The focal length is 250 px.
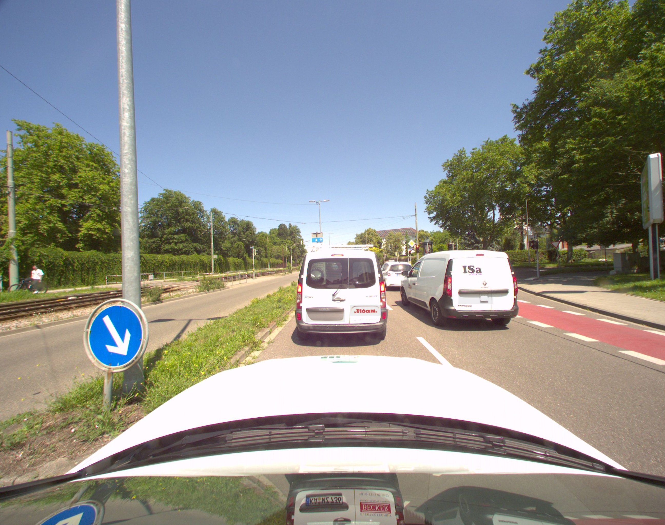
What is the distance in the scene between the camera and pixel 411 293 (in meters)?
7.82

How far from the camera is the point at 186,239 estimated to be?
41.5 m

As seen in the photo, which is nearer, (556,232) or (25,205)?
(556,232)

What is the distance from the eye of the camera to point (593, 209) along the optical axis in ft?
51.7

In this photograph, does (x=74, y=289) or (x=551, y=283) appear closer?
(x=551, y=283)

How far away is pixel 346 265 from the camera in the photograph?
14.9ft

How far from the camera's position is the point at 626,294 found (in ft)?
29.8

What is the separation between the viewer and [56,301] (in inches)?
530

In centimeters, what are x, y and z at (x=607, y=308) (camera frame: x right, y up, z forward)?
(768, -133, 706)

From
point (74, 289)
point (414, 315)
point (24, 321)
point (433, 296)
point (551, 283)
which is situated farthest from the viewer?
point (74, 289)

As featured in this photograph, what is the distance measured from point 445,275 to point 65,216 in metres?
34.3

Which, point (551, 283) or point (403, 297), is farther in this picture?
point (551, 283)

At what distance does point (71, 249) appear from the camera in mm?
24444

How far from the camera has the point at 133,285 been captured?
2268 cm

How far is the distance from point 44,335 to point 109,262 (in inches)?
884

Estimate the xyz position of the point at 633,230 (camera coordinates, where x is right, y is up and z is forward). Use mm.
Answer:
(21895, 2210, 18390)

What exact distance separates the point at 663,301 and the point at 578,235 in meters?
10.6

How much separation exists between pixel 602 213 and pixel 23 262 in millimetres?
38214

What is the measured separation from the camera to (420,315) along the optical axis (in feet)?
22.9

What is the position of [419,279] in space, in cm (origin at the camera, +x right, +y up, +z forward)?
(232, -50, 697)

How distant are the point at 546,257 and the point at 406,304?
60.2 metres

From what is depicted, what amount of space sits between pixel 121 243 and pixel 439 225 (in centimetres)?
4601

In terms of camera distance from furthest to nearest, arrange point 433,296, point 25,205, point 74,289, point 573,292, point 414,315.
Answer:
1. point 25,205
2. point 74,289
3. point 573,292
4. point 414,315
5. point 433,296
